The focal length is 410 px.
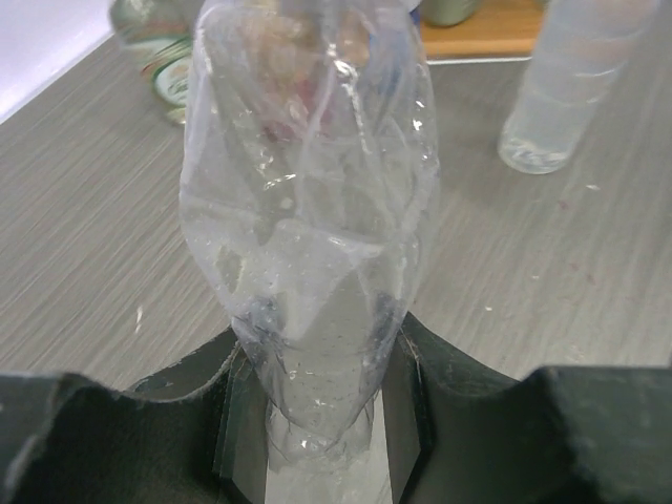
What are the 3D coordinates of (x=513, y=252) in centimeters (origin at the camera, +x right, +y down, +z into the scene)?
(15.1, -0.2, 35.1)

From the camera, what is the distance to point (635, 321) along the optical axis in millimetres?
315

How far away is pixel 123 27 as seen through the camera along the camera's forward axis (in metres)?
0.356

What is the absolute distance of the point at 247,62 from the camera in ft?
0.277

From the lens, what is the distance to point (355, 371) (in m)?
0.094

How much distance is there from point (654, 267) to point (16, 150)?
2.124 ft

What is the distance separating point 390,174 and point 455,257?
280 mm

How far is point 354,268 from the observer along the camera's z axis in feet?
0.283

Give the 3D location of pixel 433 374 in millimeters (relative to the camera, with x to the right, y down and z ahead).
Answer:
(18, 22, 77)

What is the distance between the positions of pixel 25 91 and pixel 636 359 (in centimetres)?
70.2

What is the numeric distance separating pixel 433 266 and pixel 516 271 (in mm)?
68

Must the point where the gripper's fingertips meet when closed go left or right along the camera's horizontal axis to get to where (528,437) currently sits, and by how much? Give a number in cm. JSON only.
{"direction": "right", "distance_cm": 2.2}

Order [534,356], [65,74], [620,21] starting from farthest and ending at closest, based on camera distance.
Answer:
[65,74]
[534,356]
[620,21]

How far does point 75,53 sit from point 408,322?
62.8cm

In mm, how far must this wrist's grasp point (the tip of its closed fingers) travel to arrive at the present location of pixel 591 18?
257

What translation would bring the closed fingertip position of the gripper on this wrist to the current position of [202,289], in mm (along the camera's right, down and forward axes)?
(-114, 12, 210)

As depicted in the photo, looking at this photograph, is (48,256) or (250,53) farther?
(48,256)

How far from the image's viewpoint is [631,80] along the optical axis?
1.409ft

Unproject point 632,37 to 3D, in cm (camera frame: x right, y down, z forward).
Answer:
(18.8, -13.8, 25.9)

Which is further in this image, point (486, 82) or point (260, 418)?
point (486, 82)

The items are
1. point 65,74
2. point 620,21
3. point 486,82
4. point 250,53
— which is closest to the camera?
point 250,53

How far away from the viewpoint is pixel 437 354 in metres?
0.090

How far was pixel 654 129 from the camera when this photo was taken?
1.307ft

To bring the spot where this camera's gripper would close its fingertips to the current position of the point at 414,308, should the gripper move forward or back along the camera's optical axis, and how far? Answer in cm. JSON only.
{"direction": "forward", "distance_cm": 18.6}

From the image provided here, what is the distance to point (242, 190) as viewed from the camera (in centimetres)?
8.9

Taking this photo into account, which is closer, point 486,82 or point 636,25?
point 636,25

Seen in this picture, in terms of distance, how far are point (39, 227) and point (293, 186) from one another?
43.1cm
